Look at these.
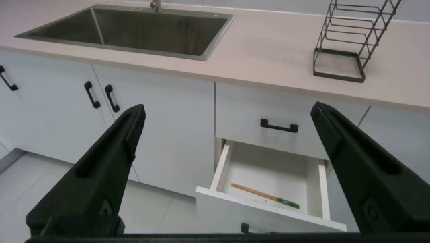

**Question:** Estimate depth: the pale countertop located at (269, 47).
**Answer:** 677 mm

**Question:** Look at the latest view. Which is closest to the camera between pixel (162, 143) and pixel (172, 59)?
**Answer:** pixel (172, 59)

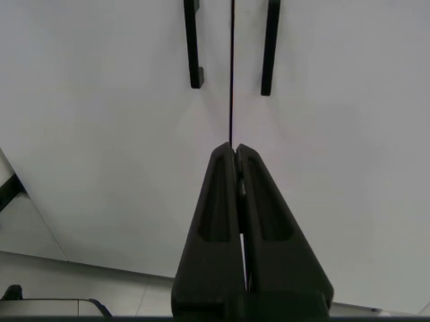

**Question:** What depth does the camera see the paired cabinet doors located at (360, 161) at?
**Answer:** 395 mm

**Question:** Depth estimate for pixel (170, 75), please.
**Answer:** 355 mm

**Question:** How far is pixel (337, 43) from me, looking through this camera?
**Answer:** 305 mm

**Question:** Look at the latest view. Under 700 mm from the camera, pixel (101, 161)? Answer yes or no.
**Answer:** yes

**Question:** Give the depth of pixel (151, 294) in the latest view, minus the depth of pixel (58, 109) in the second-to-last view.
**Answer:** -157 mm

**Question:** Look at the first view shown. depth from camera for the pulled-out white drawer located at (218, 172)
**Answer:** 668 mm

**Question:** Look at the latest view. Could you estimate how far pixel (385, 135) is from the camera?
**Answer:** 364 mm

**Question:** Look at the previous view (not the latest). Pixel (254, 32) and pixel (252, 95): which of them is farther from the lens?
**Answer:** pixel (254, 32)

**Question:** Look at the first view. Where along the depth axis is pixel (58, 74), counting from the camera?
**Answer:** 718 mm

